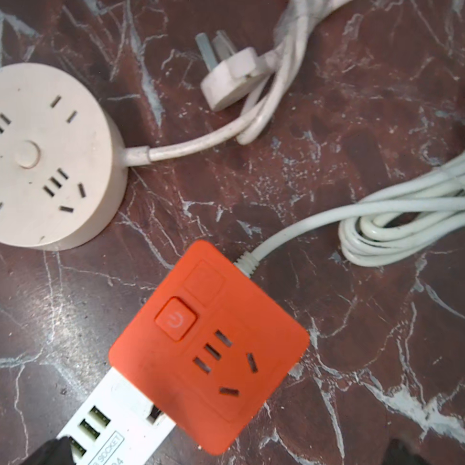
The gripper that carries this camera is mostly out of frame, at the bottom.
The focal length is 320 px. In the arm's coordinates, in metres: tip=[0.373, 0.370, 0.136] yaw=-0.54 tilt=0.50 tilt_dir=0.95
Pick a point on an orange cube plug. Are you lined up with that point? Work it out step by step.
Orange cube plug: at (207, 347)
Going straight down, the gripper lands at: (220, 414)
Offset right in the picture ≈ -0.005 m
Offset up in the picture ≈ 0.024 m
Picture right, in the arm's axes = (cos(yaw), sin(yaw)) = (cos(-0.54), sin(-0.54)) = (0.858, -0.514)
Picture up, in the arm's axes = (-sin(yaw), cos(yaw)) = (0.514, 0.858)
Move = offset right × picture right + offset up × picture up = -0.005 × (0.858, -0.514) + 0.024 × (0.514, 0.858) = (0.008, 0.023) m
Target = tip + move = (0.373, 0.370) + (0.008, 0.023) = (0.381, 0.393) m
Distance to move = √(0.008² + 0.023²) = 0.024 m
Lined up (within 0.02 m)? 0.024 ≥ 0.02, so no
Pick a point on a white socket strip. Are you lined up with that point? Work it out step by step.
White socket strip: at (108, 447)
Going straight down, the gripper lands at: (220, 414)
Offset right in the picture ≈ -0.063 m
Offset up in the picture ≈ -0.043 m
Picture right, in the arm's axes = (cos(yaw), sin(yaw)) = (cos(-0.54), sin(-0.54)) = (0.858, -0.514)
Picture up, in the arm's axes = (-sin(yaw), cos(yaw)) = (0.514, 0.858)
Move = offset right × picture right + offset up × picture up = -0.063 × (0.858, -0.514) + (-0.043) × (0.514, 0.858) = (-0.076, -0.005) m
Target = tip + move = (0.373, 0.370) + (-0.076, -0.005) = (0.297, 0.365) m
Distance to move = √((-0.076)² + (-0.005)²) = 0.076 m
Lined up (within 0.02 m)? 0.076 ≥ 0.02, so no
